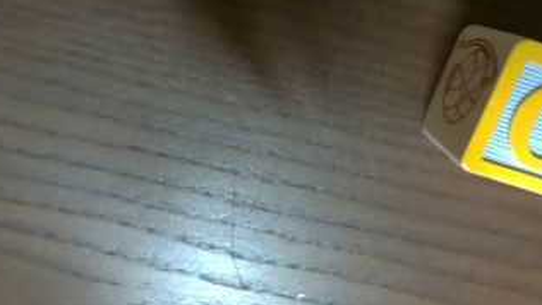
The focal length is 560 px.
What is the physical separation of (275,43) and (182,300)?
0.079m

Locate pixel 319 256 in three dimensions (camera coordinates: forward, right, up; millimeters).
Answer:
(161, 14, -31)

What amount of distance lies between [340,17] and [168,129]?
52mm

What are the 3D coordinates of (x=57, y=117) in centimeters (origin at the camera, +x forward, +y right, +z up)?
(14.5, -5.5, 0.9)

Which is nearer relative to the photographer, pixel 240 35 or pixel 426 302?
pixel 240 35

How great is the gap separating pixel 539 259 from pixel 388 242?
48 millimetres

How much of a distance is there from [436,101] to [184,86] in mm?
65

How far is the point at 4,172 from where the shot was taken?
14.9 centimetres

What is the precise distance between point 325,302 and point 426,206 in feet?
0.138

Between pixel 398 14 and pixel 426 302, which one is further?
pixel 426 302

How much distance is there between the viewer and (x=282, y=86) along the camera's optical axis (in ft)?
0.477

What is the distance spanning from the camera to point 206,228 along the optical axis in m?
0.157

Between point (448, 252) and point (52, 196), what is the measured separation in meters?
0.114

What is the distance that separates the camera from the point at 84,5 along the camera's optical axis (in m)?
0.138

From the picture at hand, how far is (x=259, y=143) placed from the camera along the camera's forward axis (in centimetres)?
15.0

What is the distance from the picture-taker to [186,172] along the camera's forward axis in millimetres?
152

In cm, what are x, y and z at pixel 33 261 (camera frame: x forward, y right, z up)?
(15.7, -6.8, -3.1)

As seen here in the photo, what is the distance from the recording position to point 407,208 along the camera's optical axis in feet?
0.517

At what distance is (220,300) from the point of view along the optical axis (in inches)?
6.46

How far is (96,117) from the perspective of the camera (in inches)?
5.74

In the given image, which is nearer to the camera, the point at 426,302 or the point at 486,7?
the point at 486,7
